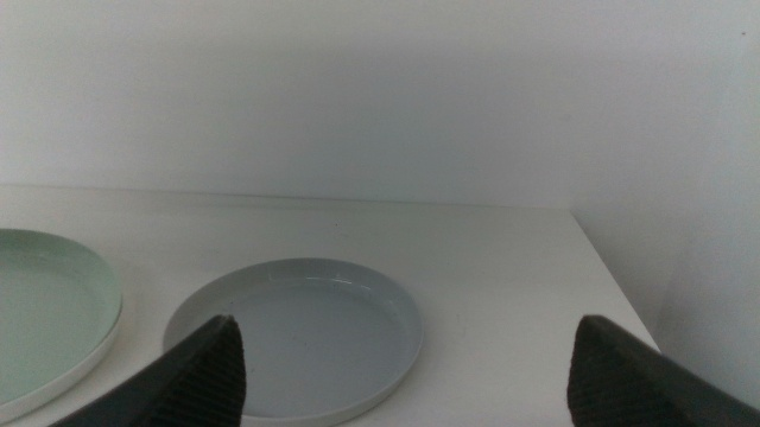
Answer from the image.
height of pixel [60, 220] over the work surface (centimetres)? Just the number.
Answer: 0.0
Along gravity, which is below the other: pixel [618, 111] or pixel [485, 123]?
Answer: pixel [485, 123]
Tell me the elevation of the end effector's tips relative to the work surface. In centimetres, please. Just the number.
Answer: 17.8
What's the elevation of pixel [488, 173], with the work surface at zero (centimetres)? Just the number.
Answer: 4.6
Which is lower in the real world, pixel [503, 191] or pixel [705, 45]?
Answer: pixel [503, 191]
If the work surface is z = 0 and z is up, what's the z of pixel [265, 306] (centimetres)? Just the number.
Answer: 0.0
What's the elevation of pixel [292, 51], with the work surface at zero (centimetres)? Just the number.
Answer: 17.5
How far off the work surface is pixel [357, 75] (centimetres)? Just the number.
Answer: 15.3
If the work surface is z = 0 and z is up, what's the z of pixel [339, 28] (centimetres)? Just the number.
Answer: 20.2
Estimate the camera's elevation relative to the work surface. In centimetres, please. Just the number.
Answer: 25.6
